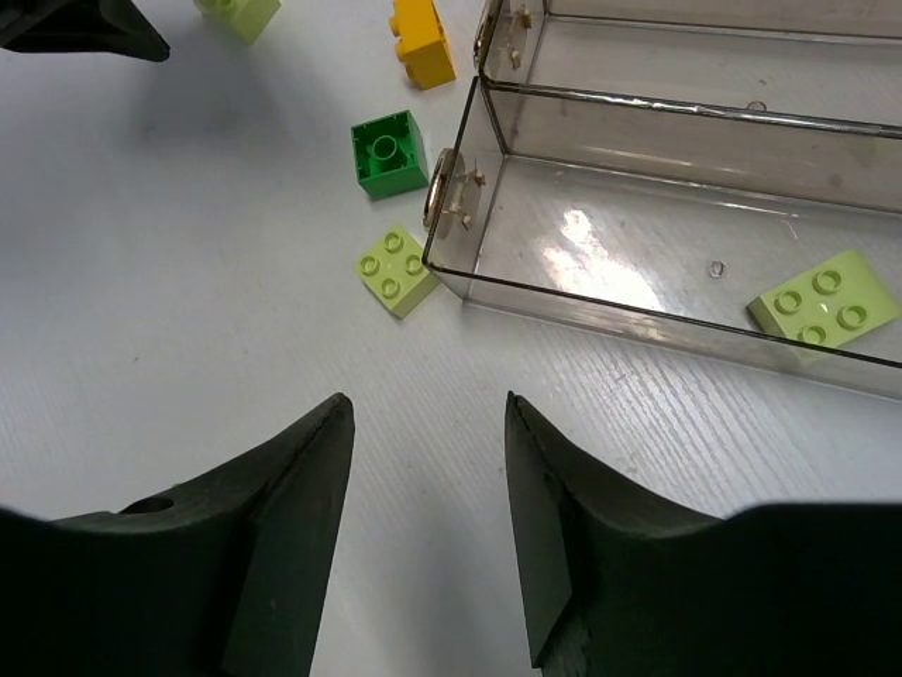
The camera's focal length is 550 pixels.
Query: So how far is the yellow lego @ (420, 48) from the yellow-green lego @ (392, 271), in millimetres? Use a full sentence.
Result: The actual distance between the yellow lego @ (420, 48) and the yellow-green lego @ (392, 271) is close to 110 millimeters.
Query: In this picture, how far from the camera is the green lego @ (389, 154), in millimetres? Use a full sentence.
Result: The z-distance from the camera to the green lego @ (389, 154) is 284 millimeters.
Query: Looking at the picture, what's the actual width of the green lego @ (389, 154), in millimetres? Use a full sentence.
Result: A grasp on the green lego @ (389, 154) requires a jaw opening of about 35 millimeters.
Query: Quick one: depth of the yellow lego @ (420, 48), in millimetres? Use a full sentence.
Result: The range from the camera to the yellow lego @ (420, 48) is 267 millimeters.
